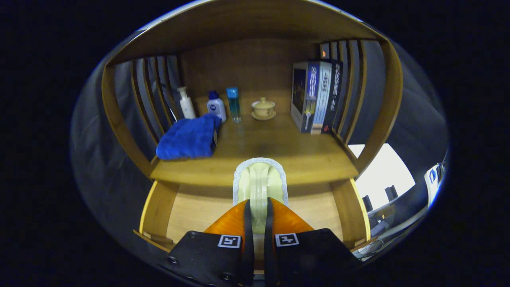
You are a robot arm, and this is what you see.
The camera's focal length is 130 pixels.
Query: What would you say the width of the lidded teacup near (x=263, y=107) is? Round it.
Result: 8 centimeters
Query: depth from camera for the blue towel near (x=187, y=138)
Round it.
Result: 30 centimeters
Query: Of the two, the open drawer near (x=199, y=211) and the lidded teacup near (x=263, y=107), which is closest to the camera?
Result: the open drawer
